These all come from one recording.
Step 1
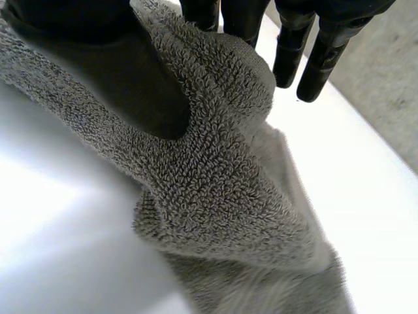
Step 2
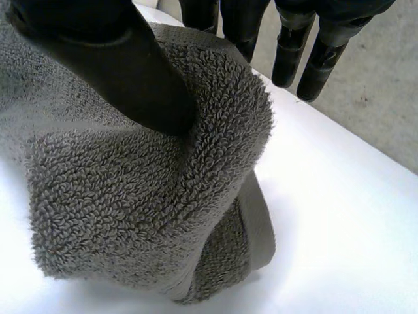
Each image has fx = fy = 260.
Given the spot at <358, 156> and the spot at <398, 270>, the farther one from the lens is the spot at <358, 156>.
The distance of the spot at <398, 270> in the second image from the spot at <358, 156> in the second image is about 26.5 cm.
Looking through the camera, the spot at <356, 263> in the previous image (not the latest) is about 32.7 cm away.
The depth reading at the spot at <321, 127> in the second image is 57.5 cm.
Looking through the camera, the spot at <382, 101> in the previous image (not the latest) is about 57.6 cm away.
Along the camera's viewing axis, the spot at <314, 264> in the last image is 28.2 cm out.
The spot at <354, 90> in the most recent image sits 59.7 cm from the camera.
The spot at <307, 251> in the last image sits 29.2 cm from the camera.
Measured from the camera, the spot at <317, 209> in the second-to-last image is 35.3 cm away.
